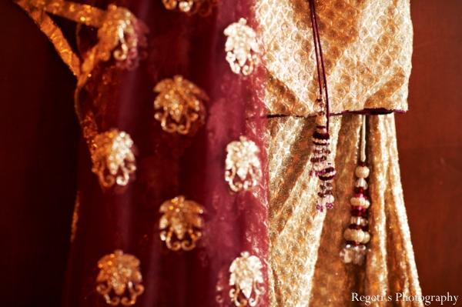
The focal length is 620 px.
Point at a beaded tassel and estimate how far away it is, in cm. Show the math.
Pixel: (359, 211)
Opposite edges: (354, 263), (365, 117)
Apparent size = sqrt((365 - 354)**2 + (263 - 117)**2) = 146 px
Real size ~ 19.0 cm
Distance from the camera = focal length * real size / apparent size = 620 * 19.0 / 146 = 80.7 cm
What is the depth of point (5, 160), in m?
0.640
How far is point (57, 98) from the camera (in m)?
0.648
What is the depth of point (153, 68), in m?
0.601
